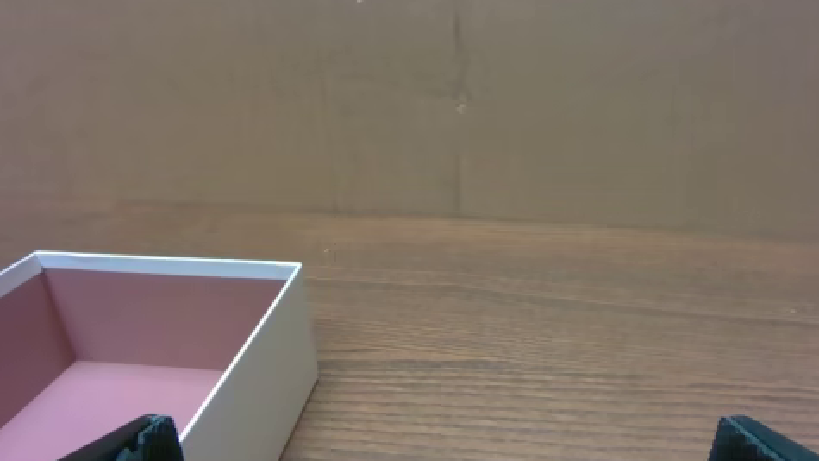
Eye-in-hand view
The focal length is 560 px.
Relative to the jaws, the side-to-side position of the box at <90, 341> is 25 cm left.
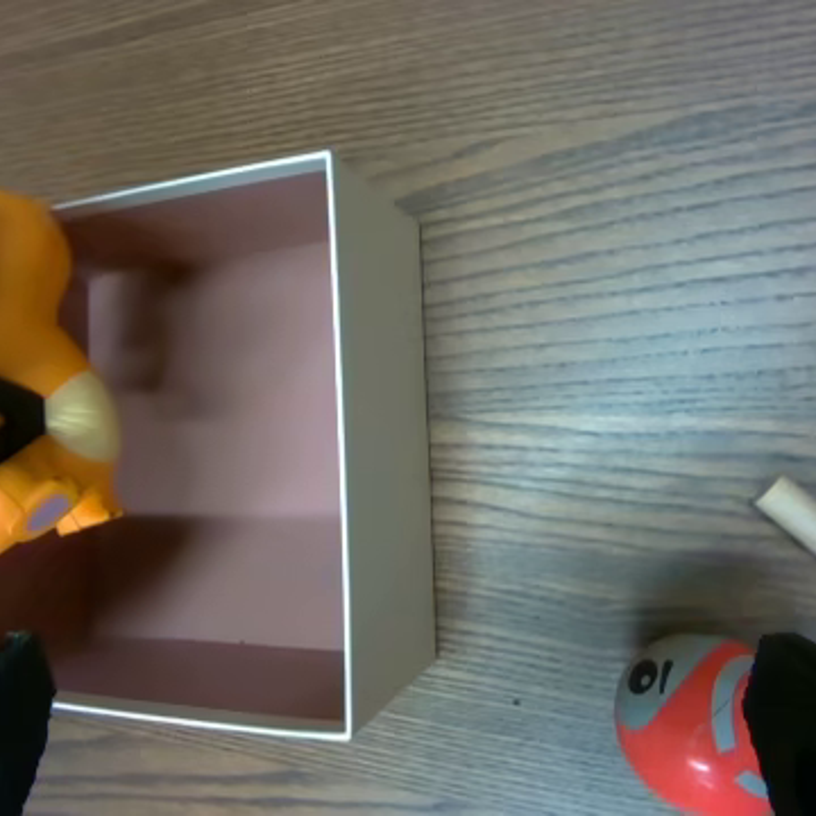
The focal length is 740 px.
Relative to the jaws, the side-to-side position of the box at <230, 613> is 8 cm left.
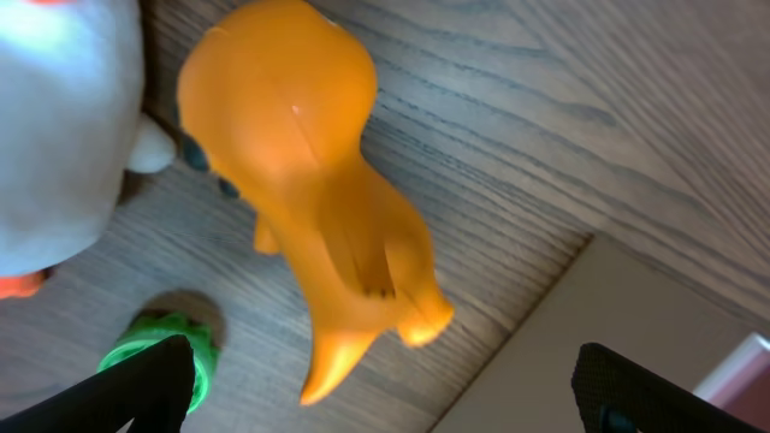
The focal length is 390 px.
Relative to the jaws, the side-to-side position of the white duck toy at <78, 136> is 10 cm left.
